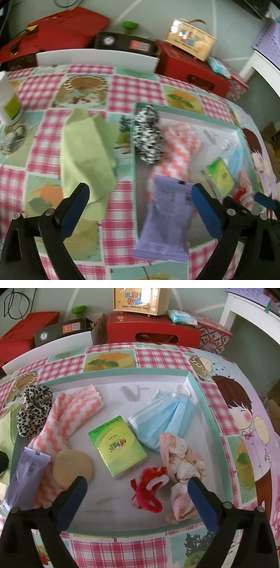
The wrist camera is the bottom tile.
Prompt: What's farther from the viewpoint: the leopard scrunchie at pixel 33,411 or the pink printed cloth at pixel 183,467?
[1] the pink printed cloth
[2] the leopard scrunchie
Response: [2]

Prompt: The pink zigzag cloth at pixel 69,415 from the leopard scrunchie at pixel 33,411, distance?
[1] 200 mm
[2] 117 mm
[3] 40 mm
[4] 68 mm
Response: [4]

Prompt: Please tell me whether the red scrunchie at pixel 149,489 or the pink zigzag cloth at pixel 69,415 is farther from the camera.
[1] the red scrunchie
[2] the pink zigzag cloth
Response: [2]

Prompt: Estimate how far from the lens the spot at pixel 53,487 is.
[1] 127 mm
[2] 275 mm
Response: [1]

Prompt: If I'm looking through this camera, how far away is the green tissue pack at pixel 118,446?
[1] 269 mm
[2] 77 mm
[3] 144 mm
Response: [3]

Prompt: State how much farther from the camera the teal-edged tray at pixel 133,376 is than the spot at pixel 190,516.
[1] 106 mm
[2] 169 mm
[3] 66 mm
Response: [1]

